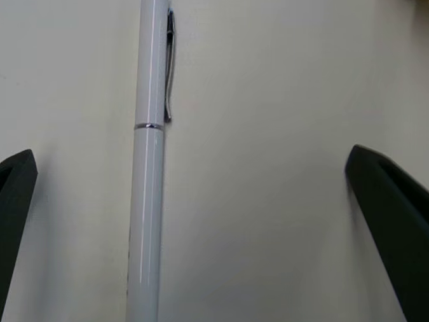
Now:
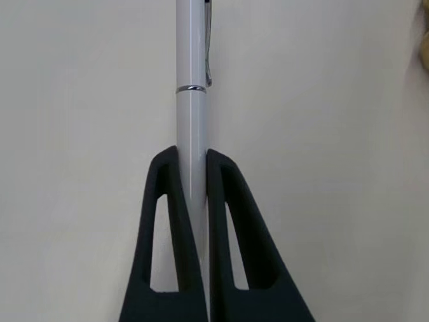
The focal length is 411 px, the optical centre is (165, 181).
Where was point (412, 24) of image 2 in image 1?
out of view
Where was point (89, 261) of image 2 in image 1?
out of view
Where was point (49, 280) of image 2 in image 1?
out of view
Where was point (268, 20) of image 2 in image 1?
out of view
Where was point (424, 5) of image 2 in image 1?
out of view
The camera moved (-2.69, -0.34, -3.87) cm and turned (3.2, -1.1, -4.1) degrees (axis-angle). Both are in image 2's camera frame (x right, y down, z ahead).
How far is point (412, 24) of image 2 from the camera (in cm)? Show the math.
Same point in image 1: out of view, so can't triangulate
Depth ≈ 18.1 cm
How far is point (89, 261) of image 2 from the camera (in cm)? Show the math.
Same point in image 1: out of view, so can't triangulate
Depth ≈ 17.0 cm
